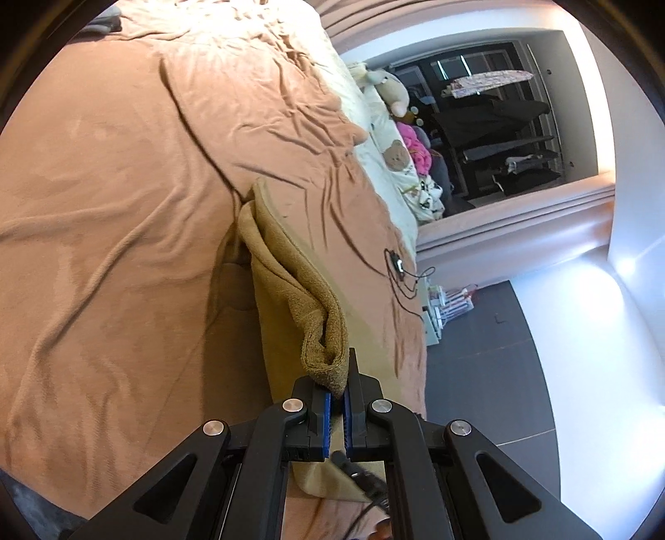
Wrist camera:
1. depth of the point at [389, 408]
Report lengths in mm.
About 76 mm.
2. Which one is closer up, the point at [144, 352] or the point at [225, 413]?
The point at [144, 352], by the look of it.
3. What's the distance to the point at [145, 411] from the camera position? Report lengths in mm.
Around 140 mm.
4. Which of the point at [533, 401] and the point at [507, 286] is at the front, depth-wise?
The point at [533, 401] is nearer the lens.
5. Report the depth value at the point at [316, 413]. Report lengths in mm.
It's about 78 mm away.
